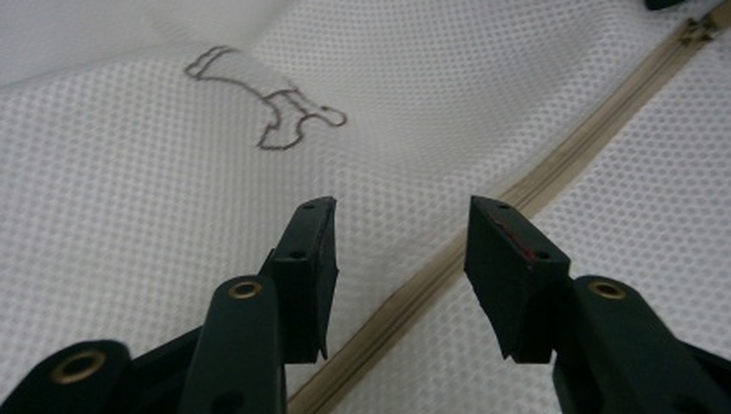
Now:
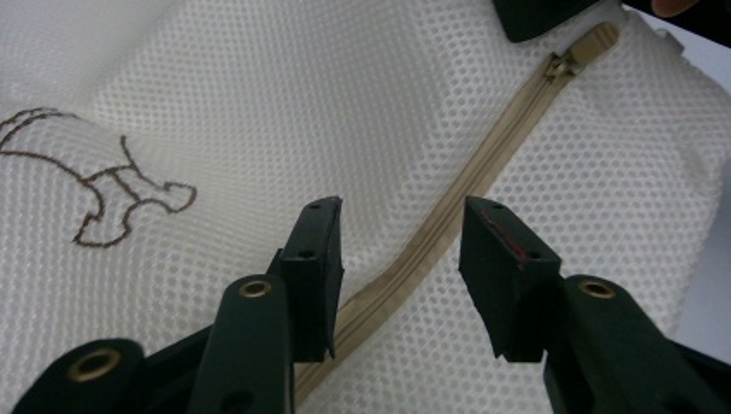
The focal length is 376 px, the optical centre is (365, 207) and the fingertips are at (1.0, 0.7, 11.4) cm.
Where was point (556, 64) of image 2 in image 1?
[692, 29]
